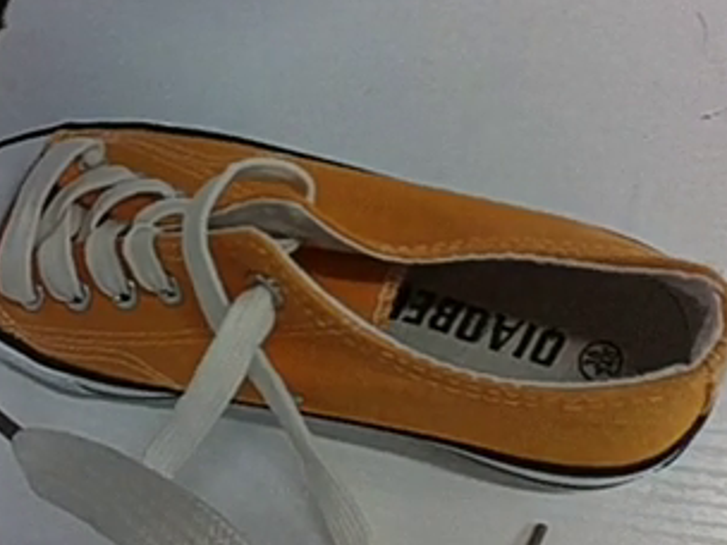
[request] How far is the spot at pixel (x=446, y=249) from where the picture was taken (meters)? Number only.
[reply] 0.183
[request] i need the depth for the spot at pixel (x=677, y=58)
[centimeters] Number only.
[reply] 24.1
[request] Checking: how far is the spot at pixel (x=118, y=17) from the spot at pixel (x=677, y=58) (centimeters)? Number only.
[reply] 21.2
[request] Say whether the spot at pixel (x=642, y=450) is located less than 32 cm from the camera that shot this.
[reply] Yes.
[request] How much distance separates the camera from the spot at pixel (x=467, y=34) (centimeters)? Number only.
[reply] 26.3
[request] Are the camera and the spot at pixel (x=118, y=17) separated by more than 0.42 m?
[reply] No.
